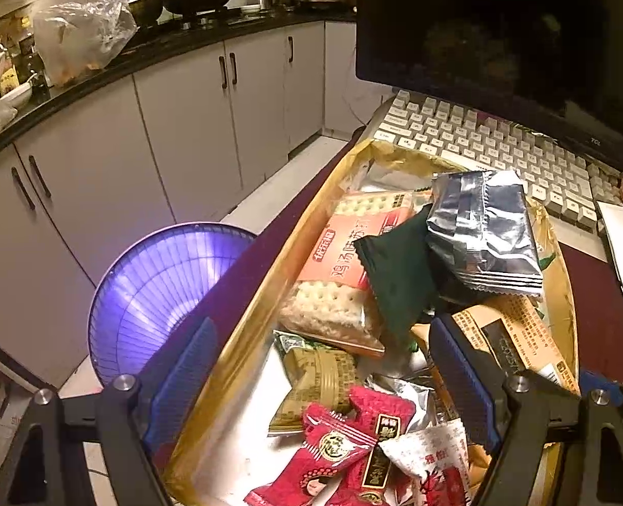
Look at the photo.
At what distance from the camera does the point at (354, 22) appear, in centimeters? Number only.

123

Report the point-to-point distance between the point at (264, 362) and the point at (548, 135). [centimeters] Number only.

43

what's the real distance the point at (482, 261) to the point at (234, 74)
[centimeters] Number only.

112

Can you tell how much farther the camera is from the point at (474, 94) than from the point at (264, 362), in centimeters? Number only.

16

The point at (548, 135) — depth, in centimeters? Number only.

31

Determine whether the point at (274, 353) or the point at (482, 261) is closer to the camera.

point at (482, 261)

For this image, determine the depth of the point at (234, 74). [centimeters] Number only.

98

